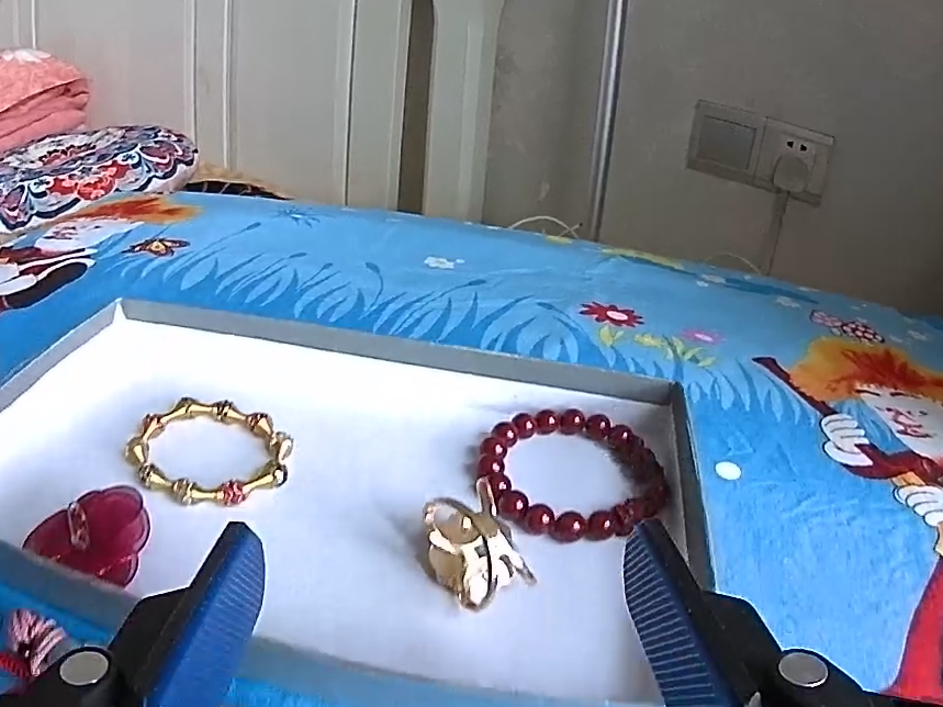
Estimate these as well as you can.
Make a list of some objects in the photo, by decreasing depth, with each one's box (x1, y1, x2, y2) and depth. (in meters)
1. dark red bead bracelet: [476, 408, 670, 542], 0.276 m
2. gold bangle: [124, 396, 293, 507], 0.274 m
3. gold hair claw clip: [424, 479, 537, 611], 0.221 m
4. red heart-shaped hair clip: [23, 485, 150, 587], 0.203 m

